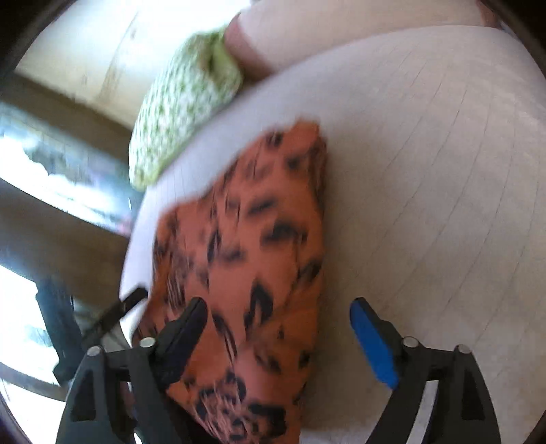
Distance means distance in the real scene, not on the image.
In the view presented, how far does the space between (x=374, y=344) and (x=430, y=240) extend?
87 millimetres

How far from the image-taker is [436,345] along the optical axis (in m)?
0.089

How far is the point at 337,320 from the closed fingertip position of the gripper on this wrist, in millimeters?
50

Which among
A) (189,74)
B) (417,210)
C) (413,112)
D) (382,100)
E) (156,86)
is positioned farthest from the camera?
(156,86)

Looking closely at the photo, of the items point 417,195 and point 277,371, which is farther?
point 417,195

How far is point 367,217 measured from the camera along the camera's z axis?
0.500ft

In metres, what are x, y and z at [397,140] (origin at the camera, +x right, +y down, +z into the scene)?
(0.111, -0.090, 0.154)

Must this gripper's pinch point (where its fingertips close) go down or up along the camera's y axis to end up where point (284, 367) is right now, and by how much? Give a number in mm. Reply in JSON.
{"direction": "down", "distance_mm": 41}

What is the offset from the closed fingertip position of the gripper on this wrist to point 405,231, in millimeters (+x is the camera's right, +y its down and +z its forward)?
(90, -41, 0)

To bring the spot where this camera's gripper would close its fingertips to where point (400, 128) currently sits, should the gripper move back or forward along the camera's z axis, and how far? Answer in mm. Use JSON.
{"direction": "forward", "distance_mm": 26}

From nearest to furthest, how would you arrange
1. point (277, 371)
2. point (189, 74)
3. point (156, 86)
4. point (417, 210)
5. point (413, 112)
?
point (277, 371), point (417, 210), point (413, 112), point (189, 74), point (156, 86)

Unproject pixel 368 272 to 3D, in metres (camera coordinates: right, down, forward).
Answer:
(0.065, 0.024, 0.138)

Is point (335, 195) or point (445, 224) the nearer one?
point (445, 224)

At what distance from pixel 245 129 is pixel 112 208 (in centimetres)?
95.0

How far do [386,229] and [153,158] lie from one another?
641 mm

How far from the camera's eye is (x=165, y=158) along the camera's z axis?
543 mm

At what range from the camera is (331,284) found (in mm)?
153

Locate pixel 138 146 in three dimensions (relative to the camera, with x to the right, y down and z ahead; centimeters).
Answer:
(-43.2, -28.8, 50.3)

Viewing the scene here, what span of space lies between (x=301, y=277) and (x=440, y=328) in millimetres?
100

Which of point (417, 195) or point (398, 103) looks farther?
point (398, 103)

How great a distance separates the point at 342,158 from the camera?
0.186 m

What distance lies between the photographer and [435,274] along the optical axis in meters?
0.107

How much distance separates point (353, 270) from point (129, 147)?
76.4 centimetres

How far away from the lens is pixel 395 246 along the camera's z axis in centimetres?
13.1

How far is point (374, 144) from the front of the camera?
0.551 feet

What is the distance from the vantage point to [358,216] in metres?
0.157

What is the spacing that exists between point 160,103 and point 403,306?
0.660m
